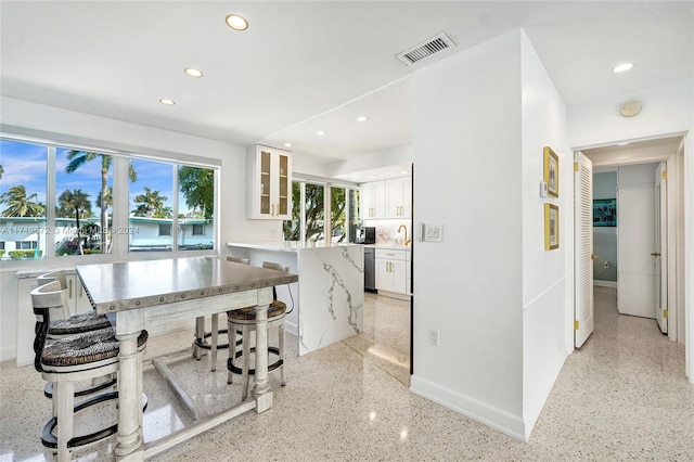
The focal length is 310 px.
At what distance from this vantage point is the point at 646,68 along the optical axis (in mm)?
2320

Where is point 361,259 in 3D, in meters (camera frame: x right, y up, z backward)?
(0.18, -0.35, -3.75)

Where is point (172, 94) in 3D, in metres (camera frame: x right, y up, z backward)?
(-1.63, 1.27, -2.90)

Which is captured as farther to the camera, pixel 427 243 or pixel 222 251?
pixel 222 251

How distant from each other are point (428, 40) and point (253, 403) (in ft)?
8.78

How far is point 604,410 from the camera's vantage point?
84.5 inches

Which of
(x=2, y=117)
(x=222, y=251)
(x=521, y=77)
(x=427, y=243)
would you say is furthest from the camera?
(x=222, y=251)

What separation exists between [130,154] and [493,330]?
418 centimetres

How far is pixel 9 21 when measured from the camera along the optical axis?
1.86m

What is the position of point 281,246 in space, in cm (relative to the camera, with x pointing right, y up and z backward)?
(-73, -17, -344)

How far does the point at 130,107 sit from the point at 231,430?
10.5 feet

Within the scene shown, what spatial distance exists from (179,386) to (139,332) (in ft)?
3.32

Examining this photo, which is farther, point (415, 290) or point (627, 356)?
point (627, 356)

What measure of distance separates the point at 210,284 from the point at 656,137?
3672 mm

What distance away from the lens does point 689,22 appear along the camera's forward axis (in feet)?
5.94

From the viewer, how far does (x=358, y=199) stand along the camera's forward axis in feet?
21.5

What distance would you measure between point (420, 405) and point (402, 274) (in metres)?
3.15

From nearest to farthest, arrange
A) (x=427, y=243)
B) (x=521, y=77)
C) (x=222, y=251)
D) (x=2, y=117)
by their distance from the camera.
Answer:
(x=521, y=77) < (x=427, y=243) < (x=2, y=117) < (x=222, y=251)

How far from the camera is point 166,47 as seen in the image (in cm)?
213

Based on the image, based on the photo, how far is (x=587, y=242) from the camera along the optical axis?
347cm

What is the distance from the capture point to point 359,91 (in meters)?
2.80

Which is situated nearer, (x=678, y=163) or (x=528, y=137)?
(x=528, y=137)

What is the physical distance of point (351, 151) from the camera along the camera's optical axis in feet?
16.3
